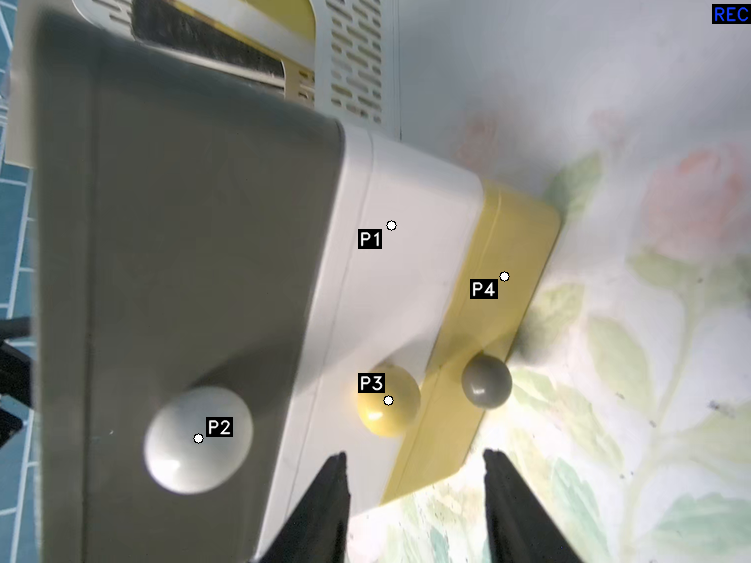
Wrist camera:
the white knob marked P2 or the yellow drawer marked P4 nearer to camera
Going with the white knob.
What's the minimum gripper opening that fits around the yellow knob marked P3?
It measures about 28 mm.
